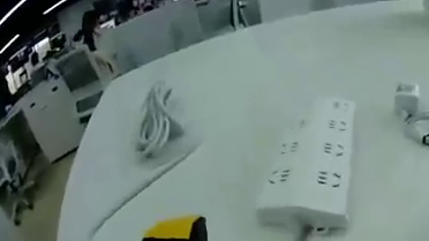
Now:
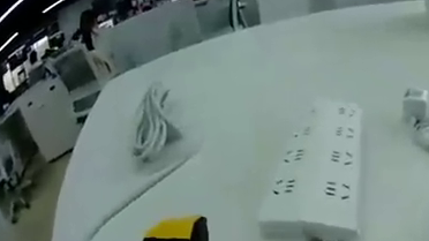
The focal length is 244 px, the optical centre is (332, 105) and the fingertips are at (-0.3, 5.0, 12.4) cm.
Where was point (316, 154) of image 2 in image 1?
[310, 146]
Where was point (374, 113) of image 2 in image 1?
[367, 107]
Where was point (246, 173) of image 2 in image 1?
[244, 165]
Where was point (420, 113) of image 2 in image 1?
[412, 108]
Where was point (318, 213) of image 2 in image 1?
[311, 200]
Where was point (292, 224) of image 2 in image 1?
[286, 210]
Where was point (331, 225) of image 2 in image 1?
[322, 211]
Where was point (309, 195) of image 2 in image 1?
[302, 184]
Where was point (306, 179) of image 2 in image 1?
[299, 169]
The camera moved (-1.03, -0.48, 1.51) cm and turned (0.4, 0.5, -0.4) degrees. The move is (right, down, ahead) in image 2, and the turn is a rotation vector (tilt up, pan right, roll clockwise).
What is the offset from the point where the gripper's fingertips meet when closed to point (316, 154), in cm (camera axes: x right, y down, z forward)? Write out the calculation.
Same point in image 1: (310, 146)
Lens distortion: small
Without the rotation = (310, 146) rotated by (-0.4, -0.5, 0.4) degrees = (308, 148)
Shift in x = 308 − 316 = -8 px, too small to triangulate
Depth by eye ≈ 26.3 cm
Right of the camera ≈ -1.7 cm
Down from the camera ≈ 5.5 cm
Offset = (right, down, depth) − fingertips = (-1.7, 5.5, 26.3) − (-0.3, 5.0, 12.4) = (-1.4, 0.5, 13.9) cm
Between the fingers? no
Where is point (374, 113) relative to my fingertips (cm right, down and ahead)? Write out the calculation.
Same point in image 1: (367, 107)
Lens distortion: small
Without the rotation = (367, 107) rotated by (-0.4, -0.5, 0.4) degrees = (365, 109)
Shift in x = 365 − 374 = -9 px, too small to triangulate
Depth by eye ≈ 38.2 cm
Right of the camera = (x − centre x) × depth / focal length = (374 − 332) × 38.2 / 244 = 6.6 cm
Down from the camera = (y − centre y) × depth / focal length = (113 − 105) × 38.2 / 244 = 1.3 cm
Offset = (right, down, depth) − fingertips = (6.6, 1.3, 38.2) − (-0.3, 5.0, 12.4) = (6.9, -3.7, 25.8) cm
Between the fingers? no
